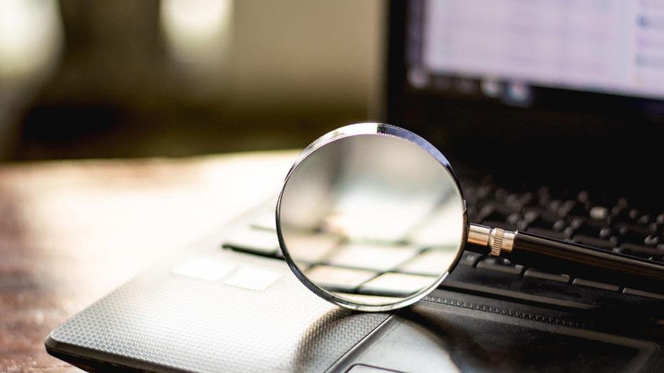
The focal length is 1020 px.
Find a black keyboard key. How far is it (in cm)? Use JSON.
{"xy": [546, 275], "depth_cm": 33.8}
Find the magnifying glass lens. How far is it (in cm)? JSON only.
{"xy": [371, 217], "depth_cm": 33.2}
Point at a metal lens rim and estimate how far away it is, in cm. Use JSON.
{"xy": [356, 133], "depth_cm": 31.7}
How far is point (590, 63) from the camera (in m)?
0.44
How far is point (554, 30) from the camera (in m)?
0.44
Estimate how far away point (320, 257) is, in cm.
32.9
